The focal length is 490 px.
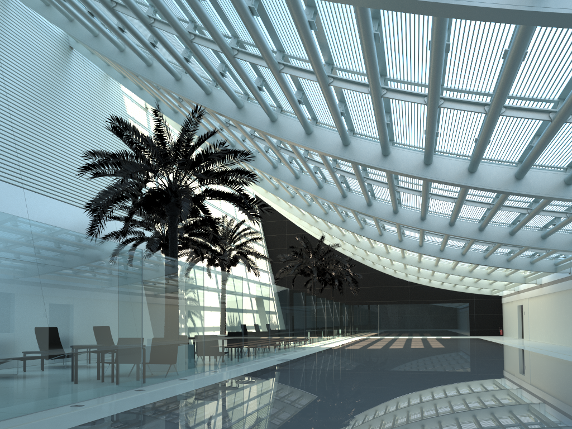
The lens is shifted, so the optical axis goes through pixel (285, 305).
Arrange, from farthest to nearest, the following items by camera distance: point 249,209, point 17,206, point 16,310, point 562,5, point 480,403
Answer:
point 17,206
point 249,209
point 480,403
point 16,310
point 562,5

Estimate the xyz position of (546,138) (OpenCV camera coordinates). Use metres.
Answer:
(4.31, -2.76, 8.06)

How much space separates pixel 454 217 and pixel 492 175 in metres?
4.72

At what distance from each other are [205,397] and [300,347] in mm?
14122

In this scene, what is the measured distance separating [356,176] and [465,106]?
661 cm

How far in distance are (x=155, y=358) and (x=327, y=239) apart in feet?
90.4

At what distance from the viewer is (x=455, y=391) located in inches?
340

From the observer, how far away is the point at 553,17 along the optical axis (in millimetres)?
4664

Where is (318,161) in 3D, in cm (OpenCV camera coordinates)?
(97, -431, 1464)

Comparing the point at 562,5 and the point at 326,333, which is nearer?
the point at 562,5

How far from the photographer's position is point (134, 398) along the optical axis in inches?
317

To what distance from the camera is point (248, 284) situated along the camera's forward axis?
1542 cm

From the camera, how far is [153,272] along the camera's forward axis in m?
9.77

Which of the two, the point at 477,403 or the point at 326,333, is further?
the point at 326,333

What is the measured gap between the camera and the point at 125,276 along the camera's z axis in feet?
29.0

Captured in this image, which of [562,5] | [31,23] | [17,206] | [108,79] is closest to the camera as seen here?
[562,5]

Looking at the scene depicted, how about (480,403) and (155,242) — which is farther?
(155,242)

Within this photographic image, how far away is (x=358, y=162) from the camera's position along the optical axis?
11223mm

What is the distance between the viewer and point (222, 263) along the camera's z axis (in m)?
24.9

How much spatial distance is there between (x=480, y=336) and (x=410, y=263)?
1381 cm

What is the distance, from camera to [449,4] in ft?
16.0

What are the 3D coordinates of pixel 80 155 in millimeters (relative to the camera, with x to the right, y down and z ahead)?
(-8212, -5967, 19430)

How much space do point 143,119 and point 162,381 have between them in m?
20.2
